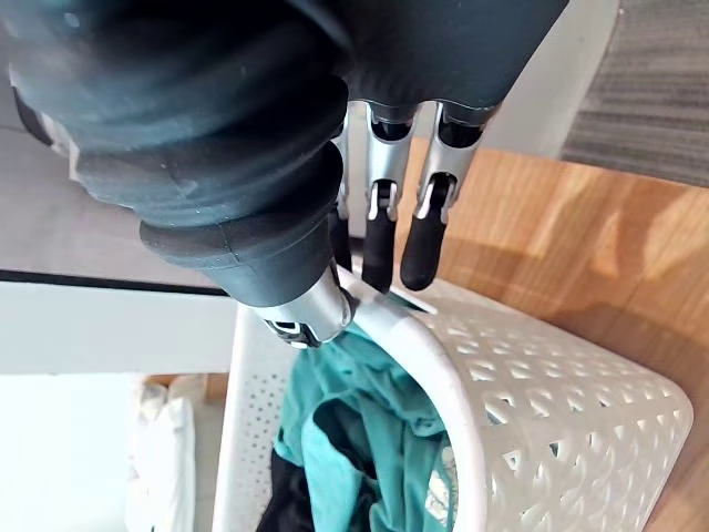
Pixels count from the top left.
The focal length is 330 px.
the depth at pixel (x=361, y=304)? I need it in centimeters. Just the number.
13.0
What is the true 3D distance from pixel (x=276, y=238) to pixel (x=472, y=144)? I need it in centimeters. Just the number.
8.4
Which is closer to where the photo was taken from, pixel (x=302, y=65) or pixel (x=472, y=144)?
pixel (x=302, y=65)
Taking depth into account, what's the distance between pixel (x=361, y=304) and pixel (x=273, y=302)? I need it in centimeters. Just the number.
5.7
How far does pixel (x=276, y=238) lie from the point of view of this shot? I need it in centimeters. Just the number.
6.1
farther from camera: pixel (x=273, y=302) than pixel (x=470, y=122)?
no
